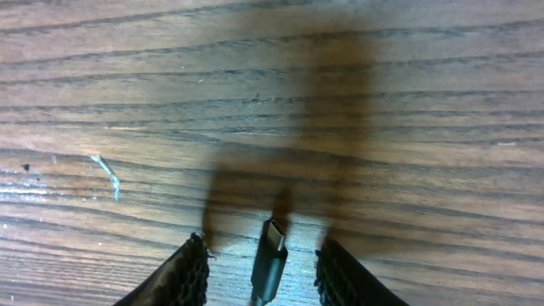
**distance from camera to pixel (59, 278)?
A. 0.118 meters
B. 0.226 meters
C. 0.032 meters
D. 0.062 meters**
A

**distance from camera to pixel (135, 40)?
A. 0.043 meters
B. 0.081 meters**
B

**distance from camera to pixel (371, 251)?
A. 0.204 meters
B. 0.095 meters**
B

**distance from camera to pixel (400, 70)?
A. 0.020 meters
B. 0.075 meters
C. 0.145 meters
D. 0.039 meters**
B

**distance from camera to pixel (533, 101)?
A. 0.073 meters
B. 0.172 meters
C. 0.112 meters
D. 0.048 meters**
A

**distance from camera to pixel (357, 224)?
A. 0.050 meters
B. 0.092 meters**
B

